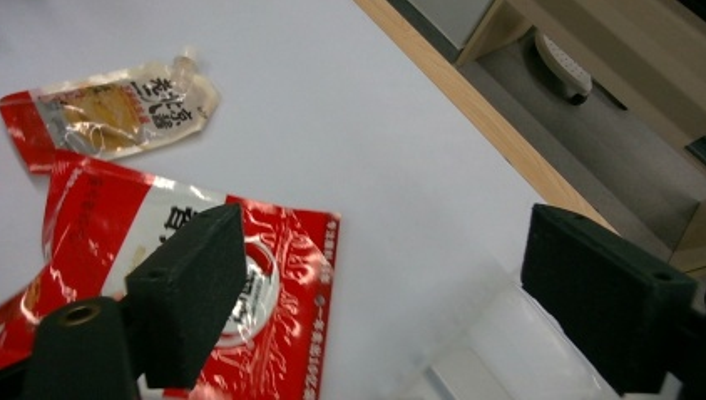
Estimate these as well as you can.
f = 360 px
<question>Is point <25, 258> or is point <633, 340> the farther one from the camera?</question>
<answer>point <25, 258></answer>
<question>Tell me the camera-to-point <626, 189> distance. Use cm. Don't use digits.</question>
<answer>one hundred fifty centimetres</answer>
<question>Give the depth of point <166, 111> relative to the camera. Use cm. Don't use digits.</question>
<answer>thirty-three centimetres</answer>
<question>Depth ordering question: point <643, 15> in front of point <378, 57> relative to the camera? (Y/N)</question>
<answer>N</answer>
